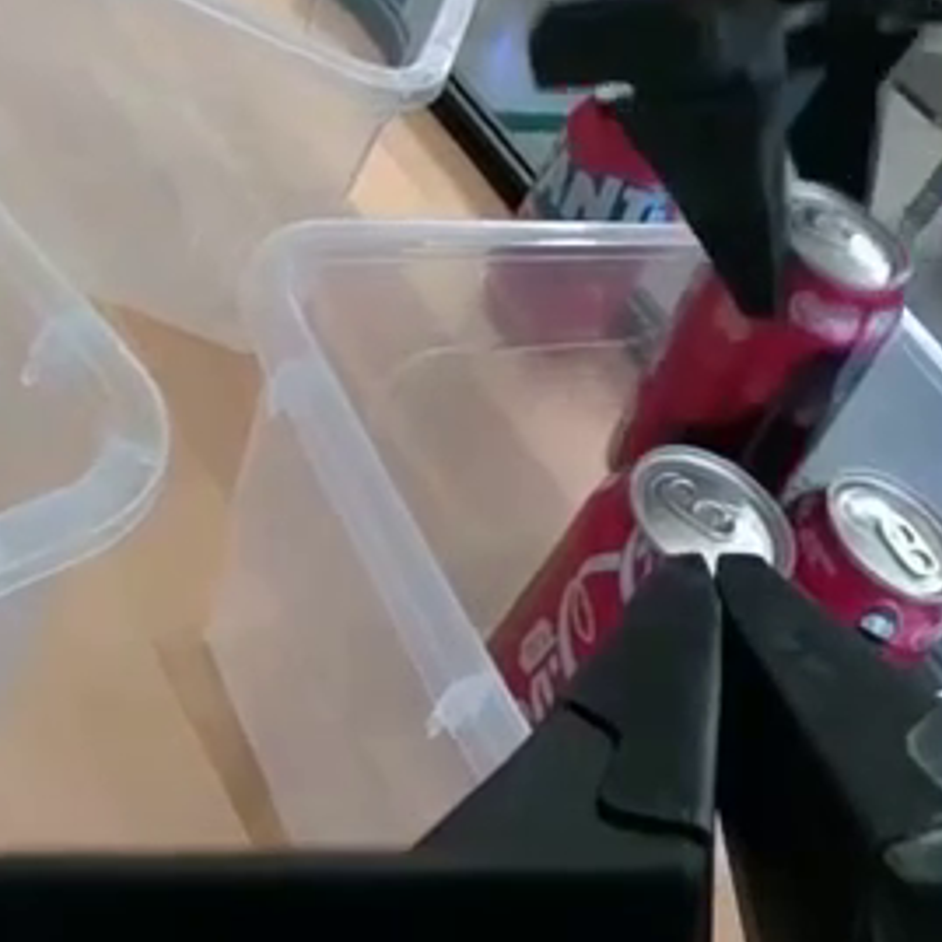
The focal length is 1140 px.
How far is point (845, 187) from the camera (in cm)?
38.7
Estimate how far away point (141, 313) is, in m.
0.459
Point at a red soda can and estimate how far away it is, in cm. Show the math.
Pixel: (744, 386)
Opposite edges: (684, 300), (838, 408)
Size in the image = sqrt((838 - 684)**2 + (408 - 300)**2) = 188 px
Real size ~ 6.1 cm
Distance from the camera = focal length * real size / size in the image = 1140 * 6.1 / 188 = 37.0 cm
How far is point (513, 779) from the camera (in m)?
0.064
